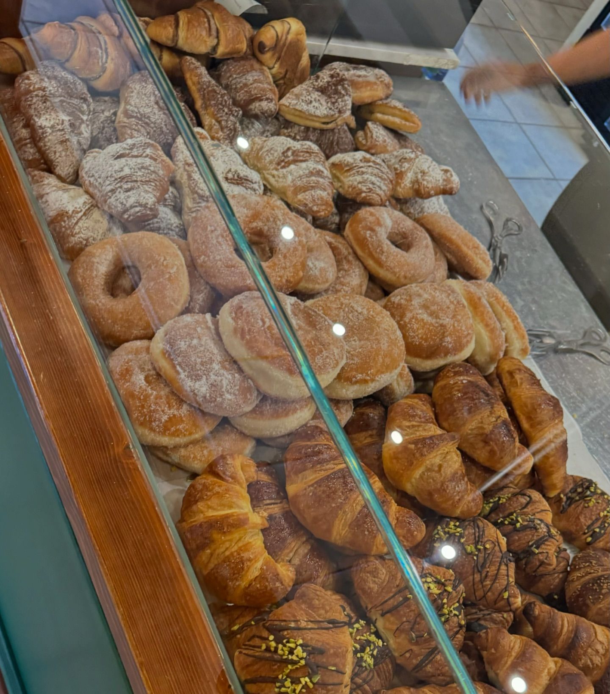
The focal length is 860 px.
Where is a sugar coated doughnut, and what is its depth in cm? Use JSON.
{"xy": [271, 348], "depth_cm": 78.4}
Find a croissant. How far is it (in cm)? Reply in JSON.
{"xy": [230, 536], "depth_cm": 75.1}
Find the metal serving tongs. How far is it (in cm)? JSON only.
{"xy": [499, 239], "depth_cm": 123.6}
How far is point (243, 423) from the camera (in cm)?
82.8
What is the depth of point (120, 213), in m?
0.938
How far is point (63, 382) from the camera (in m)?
0.816
